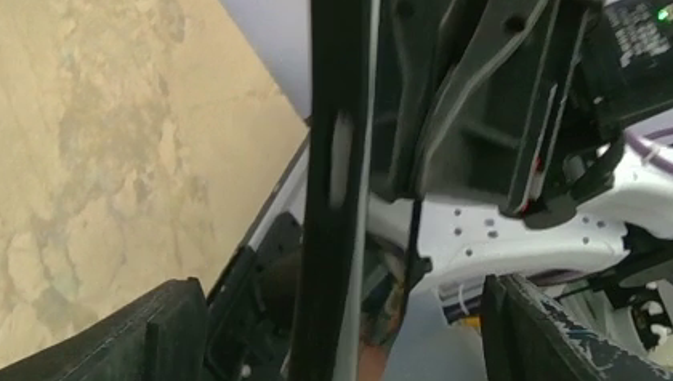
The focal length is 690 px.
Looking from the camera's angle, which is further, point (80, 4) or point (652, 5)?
point (80, 4)

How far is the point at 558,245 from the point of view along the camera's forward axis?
1.748 ft

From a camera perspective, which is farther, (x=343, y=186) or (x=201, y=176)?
(x=201, y=176)

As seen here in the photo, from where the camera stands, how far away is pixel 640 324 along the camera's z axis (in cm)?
138.5

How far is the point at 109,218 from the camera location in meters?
0.501

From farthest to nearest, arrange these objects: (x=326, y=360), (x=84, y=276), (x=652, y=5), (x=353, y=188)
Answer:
(x=84, y=276), (x=652, y=5), (x=326, y=360), (x=353, y=188)

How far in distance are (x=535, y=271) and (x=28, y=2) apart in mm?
448

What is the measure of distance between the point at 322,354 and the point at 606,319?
1369mm

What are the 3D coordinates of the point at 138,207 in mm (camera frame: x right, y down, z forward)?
(-147, 12, 527)

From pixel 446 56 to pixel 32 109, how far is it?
35.1cm

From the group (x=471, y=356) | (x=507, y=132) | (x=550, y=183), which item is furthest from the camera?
(x=471, y=356)

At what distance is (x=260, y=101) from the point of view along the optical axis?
0.730 m

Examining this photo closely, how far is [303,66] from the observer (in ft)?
2.605

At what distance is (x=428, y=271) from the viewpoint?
51.2cm

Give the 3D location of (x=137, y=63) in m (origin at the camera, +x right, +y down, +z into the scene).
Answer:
(-0.167, -0.108, 0.590)

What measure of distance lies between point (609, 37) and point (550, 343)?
25.1cm

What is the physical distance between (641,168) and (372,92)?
0.379m

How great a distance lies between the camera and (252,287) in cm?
57.9

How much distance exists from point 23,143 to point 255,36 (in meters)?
0.369

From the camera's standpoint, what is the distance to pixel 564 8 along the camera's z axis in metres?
0.258

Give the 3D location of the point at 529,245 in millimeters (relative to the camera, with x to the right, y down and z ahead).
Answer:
(150, 43, 527)

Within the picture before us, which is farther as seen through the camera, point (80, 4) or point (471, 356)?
point (471, 356)

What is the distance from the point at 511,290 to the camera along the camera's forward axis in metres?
0.128
